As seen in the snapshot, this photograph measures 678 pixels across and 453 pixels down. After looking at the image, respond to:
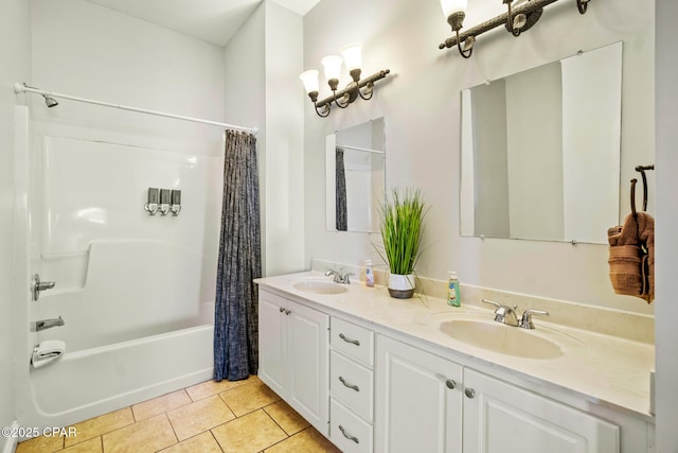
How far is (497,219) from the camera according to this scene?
1.40 meters

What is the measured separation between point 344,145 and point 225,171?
0.99 m

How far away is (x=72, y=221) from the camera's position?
2.27 m

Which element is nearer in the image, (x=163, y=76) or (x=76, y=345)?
(x=76, y=345)

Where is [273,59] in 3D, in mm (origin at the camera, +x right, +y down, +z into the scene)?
(-523, -1335, 2447)

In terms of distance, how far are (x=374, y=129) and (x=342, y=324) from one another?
48.5 inches

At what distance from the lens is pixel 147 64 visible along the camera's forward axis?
2670 millimetres

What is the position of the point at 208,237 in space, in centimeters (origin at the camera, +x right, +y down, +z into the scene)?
(-123, 10, 287)

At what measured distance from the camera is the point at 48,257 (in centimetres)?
218

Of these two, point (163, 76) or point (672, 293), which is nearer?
point (672, 293)

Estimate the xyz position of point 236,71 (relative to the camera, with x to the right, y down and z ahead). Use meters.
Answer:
(-0.96, -1.45, 2.86)

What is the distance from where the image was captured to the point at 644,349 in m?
0.97

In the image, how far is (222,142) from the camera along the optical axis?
9.91 feet

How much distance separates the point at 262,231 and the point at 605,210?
2.08m

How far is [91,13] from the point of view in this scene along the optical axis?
2418 millimetres

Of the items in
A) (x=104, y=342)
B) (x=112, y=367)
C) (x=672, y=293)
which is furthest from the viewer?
(x=104, y=342)

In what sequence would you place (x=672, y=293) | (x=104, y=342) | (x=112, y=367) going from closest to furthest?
(x=672, y=293) → (x=112, y=367) → (x=104, y=342)

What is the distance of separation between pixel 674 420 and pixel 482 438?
1.68 feet

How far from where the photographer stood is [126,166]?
2.48m

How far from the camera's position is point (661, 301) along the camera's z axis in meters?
0.58

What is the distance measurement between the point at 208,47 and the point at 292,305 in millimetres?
2722

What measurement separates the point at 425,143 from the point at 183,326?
8.35 feet
